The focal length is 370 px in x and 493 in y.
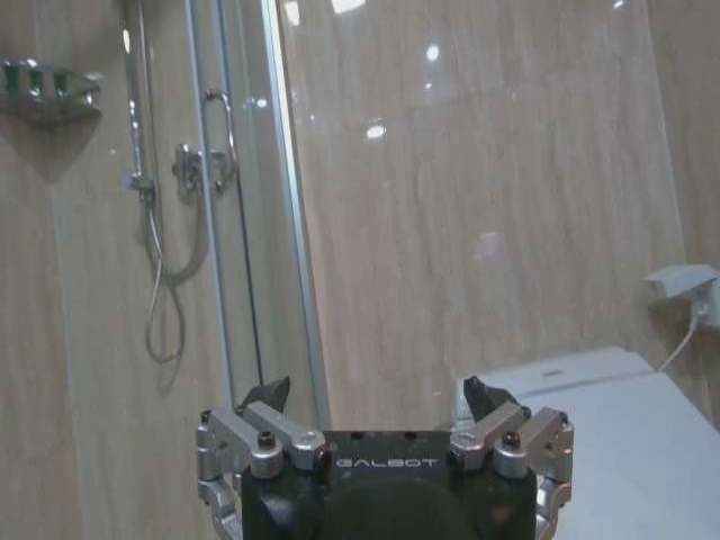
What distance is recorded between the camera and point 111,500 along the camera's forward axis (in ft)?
3.965

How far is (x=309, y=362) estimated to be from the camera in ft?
3.480

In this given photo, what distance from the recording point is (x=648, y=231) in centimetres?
101.7

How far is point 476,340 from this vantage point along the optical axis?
3.449 feet

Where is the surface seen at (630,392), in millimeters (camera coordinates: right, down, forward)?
(512, 167, 681)

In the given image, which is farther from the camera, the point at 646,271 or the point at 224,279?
the point at 646,271

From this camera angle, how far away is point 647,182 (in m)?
1.027

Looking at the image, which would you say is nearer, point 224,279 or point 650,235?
point 224,279

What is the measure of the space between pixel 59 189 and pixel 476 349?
147.4 cm

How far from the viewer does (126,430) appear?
1210 millimetres

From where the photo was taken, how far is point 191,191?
1170mm

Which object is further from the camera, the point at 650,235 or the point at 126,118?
the point at 126,118

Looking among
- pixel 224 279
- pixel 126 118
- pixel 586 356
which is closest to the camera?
pixel 224 279

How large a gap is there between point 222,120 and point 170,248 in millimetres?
589

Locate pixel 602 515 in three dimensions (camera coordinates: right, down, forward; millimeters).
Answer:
(360, 269, 535)

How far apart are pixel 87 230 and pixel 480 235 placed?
1318 millimetres

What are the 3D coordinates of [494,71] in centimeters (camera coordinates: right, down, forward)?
(40.6, -45.9, 109.7)

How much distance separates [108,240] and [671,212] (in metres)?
1.751

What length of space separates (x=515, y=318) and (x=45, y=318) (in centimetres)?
150.4

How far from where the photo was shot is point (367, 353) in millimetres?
1078

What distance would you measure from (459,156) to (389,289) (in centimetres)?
36.5

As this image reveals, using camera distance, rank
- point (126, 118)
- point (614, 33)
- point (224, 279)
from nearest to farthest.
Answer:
1. point (224, 279)
2. point (614, 33)
3. point (126, 118)

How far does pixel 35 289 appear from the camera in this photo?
120.1cm
